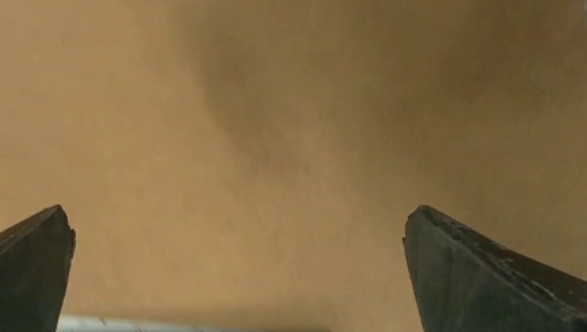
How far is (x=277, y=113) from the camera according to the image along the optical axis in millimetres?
189

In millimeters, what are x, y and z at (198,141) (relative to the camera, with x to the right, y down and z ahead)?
(-34, -9, 209)

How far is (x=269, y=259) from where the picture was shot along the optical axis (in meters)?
0.213

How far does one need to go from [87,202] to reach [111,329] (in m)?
0.068

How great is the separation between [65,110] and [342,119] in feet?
0.413

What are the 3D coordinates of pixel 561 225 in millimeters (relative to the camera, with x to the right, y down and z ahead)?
(69, 15, 159)

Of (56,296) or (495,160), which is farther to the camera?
(495,160)

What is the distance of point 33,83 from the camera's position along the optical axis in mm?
243

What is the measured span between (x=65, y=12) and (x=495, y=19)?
0.513ft

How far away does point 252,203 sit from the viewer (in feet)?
0.681

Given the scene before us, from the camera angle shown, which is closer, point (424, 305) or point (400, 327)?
point (424, 305)

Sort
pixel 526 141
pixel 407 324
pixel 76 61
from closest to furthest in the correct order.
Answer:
1. pixel 526 141
2. pixel 407 324
3. pixel 76 61

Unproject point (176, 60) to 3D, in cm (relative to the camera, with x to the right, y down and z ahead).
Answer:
(-4.1, -3.7, 20.0)

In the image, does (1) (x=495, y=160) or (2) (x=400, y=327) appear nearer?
(1) (x=495, y=160)

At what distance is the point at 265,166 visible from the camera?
199 millimetres

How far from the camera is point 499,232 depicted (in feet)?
0.551

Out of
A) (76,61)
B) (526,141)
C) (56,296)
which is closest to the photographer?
(56,296)

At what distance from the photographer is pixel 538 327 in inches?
3.40

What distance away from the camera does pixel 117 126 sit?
0.227 metres

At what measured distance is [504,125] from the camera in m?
0.157

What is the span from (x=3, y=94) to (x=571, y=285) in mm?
243

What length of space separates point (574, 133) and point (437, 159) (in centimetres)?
3.5

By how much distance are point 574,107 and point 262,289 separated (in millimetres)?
123
